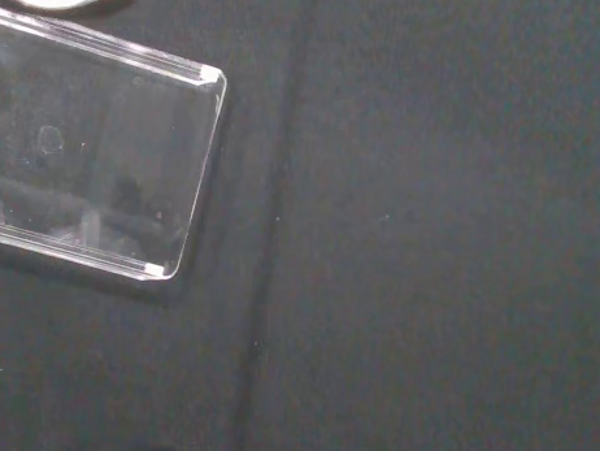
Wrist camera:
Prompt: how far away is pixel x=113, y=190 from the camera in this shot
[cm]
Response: Approximately 31.4 cm.

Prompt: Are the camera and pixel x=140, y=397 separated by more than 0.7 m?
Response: No.

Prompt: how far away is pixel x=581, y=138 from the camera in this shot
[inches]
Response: Approximately 15.3 in.

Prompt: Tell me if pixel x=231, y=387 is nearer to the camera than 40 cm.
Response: Yes.

